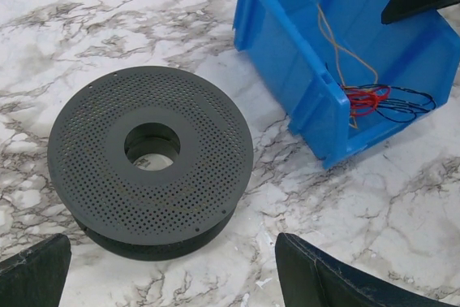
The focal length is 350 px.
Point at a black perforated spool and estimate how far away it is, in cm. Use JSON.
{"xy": [148, 110], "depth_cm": 35.9}
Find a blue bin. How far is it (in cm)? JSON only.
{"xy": [411, 49], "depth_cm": 38.8}
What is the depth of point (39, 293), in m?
0.116
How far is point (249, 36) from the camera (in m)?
0.446
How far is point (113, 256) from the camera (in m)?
0.364
